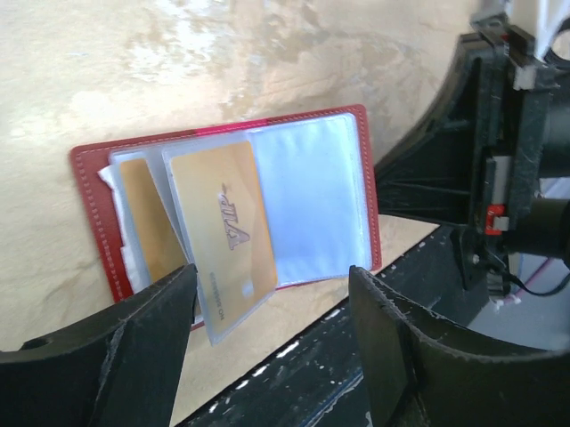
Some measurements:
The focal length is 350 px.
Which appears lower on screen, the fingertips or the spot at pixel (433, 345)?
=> The spot at pixel (433, 345).
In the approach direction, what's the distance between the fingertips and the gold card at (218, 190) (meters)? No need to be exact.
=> 0.04 m.
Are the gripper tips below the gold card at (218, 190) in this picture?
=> Yes.
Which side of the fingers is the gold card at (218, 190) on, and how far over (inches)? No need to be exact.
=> 1 in left.
